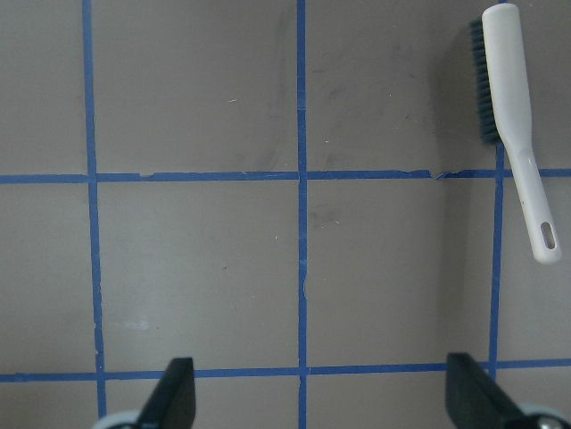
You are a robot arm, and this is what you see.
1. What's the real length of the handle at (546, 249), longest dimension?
Along its longest axis, the handle at (546, 249) measures 5in.
